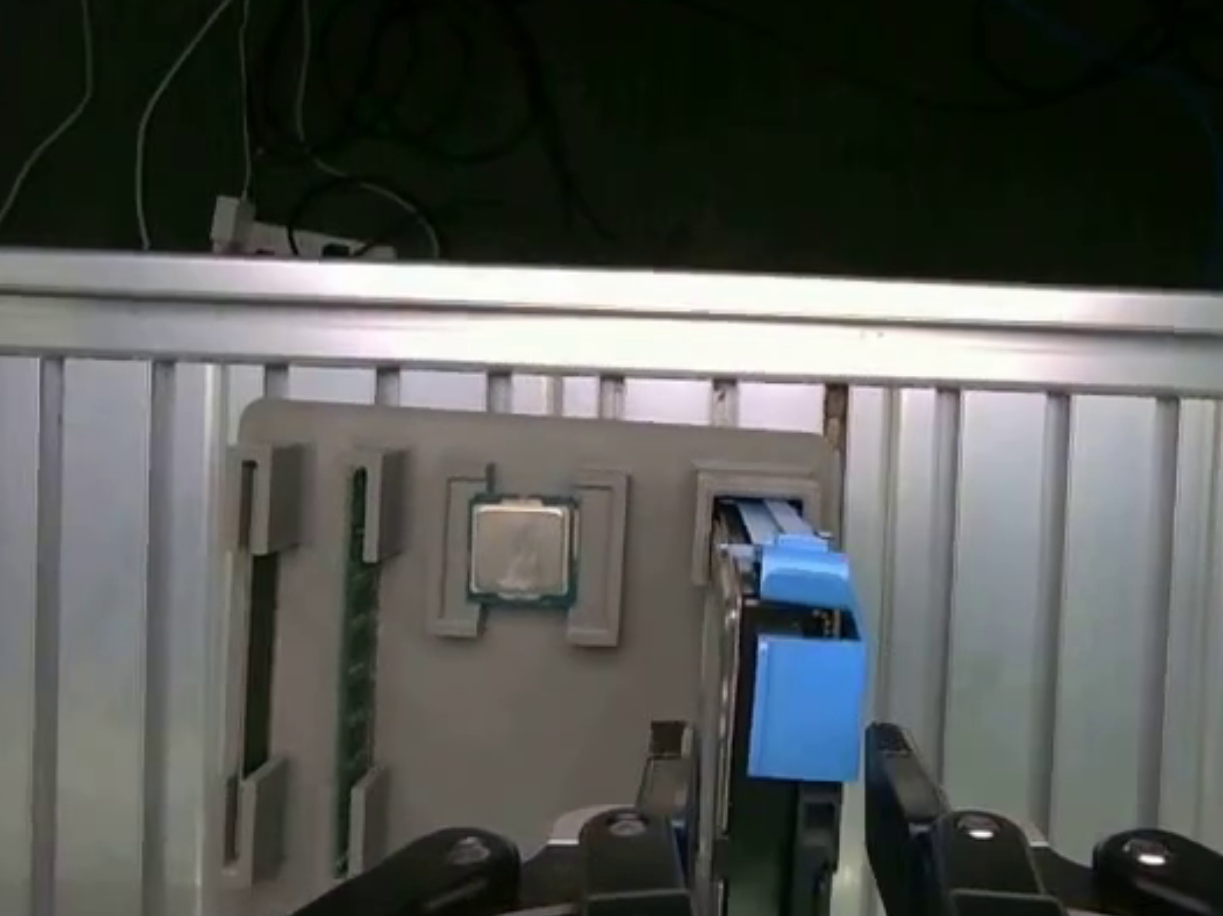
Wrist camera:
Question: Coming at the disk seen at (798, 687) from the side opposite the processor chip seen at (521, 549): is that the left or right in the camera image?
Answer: right

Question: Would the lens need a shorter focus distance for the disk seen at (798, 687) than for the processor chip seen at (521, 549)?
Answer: yes

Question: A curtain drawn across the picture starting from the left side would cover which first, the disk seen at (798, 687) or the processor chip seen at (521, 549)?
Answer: the processor chip

